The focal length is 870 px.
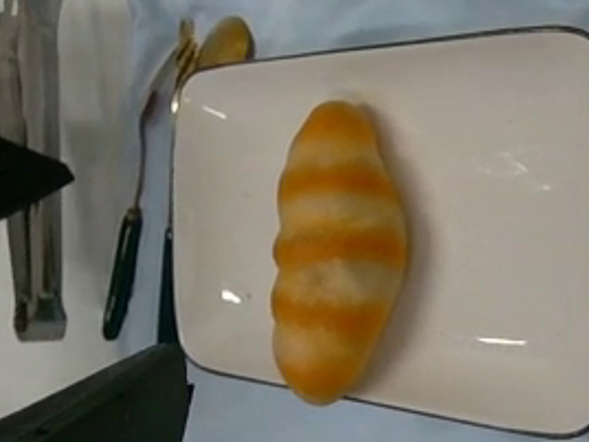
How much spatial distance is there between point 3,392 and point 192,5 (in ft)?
1.14

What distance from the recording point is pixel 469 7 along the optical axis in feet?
1.17

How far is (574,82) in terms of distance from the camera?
11.90 inches

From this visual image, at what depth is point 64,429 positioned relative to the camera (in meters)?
0.11

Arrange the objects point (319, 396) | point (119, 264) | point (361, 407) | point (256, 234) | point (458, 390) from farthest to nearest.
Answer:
1. point (119, 264)
2. point (256, 234)
3. point (361, 407)
4. point (319, 396)
5. point (458, 390)

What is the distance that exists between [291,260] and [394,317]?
0.175 feet

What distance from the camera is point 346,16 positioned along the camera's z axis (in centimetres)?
41.0

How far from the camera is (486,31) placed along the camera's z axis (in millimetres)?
328

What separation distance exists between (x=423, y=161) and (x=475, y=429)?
4.61 inches

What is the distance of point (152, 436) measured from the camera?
0.458 feet

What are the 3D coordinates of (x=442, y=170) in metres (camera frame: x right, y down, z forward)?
(0.062, -0.021, 0.360)

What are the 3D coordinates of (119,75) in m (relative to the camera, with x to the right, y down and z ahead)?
(-0.102, -0.087, 0.551)

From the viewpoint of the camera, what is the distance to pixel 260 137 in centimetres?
43.9

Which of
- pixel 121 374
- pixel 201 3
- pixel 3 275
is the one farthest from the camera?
pixel 3 275

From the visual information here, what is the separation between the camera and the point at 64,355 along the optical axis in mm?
606

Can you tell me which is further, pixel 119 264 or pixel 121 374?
pixel 119 264

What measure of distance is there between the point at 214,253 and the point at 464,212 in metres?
0.16

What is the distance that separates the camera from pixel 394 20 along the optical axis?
38.8 cm

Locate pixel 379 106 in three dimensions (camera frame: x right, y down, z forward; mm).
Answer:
(38, -50, 382)

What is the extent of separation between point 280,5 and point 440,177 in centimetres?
13.9

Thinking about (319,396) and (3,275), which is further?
(3,275)

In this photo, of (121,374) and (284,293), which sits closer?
(121,374)

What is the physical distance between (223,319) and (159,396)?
1.040ft
